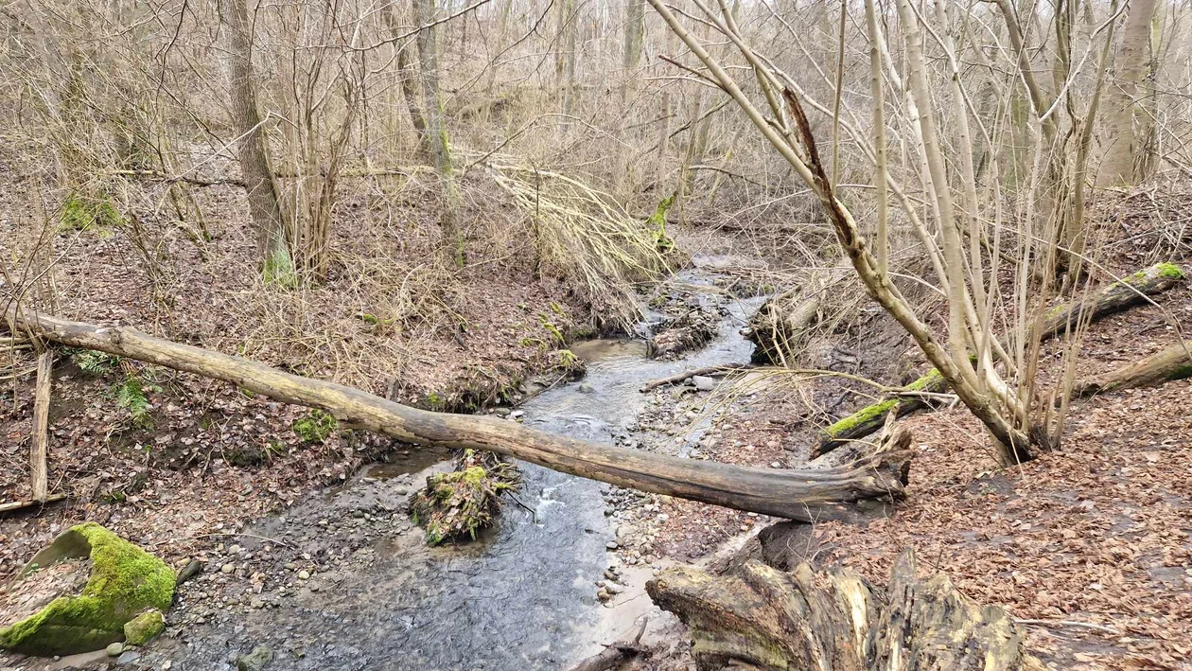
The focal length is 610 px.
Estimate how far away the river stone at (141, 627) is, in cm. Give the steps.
Edges: (124, 641), (163, 615)
Physical size ≈ 30.6 cm
Apparent size = √((163 - 124)² + (641 - 615)²) = 47 px
Distance = focal length × physical size / apparent size = 610 × 30.6 / 47 = 397.1 cm
